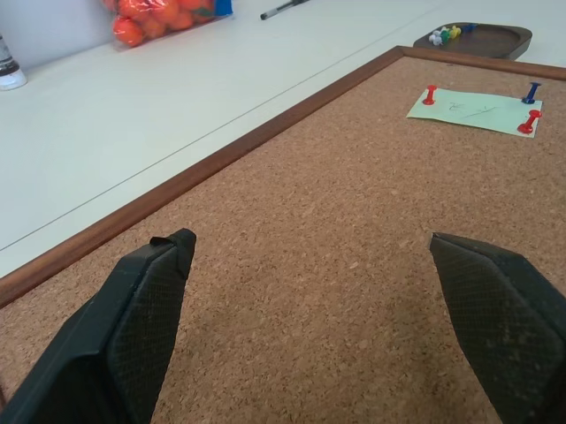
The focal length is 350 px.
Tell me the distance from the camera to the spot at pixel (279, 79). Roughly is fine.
341 mm.
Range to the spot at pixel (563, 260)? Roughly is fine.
138 mm.
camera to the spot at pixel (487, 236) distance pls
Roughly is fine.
151 mm.
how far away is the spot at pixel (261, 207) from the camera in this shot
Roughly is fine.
186 mm.
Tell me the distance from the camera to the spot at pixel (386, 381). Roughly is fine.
113 mm.
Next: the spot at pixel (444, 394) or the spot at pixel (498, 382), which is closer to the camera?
The spot at pixel (498, 382).
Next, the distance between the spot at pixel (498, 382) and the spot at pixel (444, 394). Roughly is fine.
46 mm.
